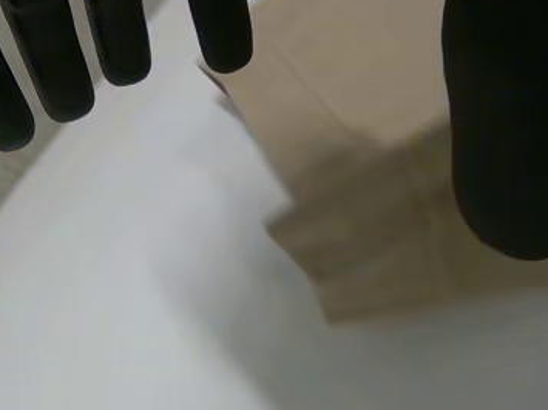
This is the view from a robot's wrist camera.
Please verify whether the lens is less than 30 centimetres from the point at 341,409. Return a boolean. true
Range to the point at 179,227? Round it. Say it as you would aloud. thirty-two centimetres
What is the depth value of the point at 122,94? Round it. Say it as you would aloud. fifty-two centimetres
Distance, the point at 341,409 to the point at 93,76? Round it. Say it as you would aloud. forty-nine centimetres
